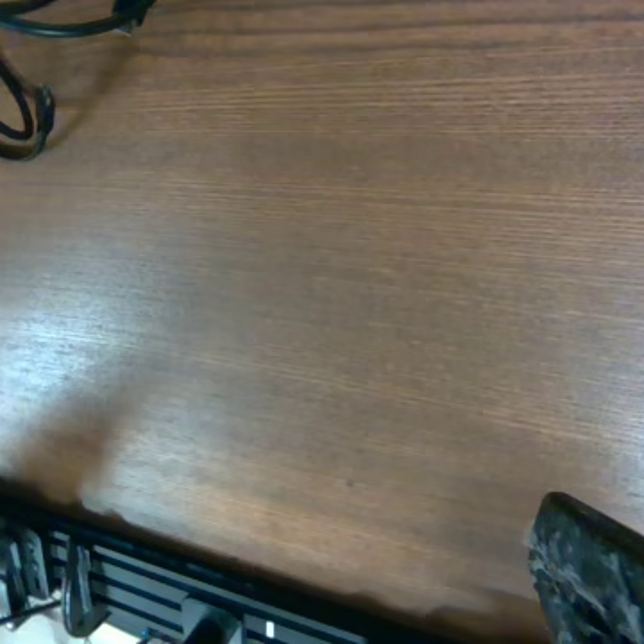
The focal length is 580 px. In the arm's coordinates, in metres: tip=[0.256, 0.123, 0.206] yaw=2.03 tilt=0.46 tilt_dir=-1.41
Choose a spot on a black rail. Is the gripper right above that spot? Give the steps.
Black rail: at (145, 582)
Spot straight below the gripper: (440, 275)
Gap right in the image ≈ -0.178 m
Gap up in the image ≈ -0.242 m
Image right, in the arm's axes = (cos(yaw), sin(yaw)) = (cos(2.03), sin(2.03)) = (-0.443, 0.896)
Image up, in the arm's axes = (-sin(yaw), cos(yaw)) = (-0.896, -0.443)
Move = gap right * image right + gap up * image up = -0.178 * (-0.443, 0.896) + (-0.242) * (-0.896, -0.443) = (0.296, -0.052) m
Target = tip + move = (0.256, 0.123) + (0.296, -0.052) = (0.552, 0.071) m
Length of the move = sqrt(0.296^2 + (-0.052)^2) = 0.301 m
Lined up (within 0.02 m)? 0.301 >= 0.02, so no
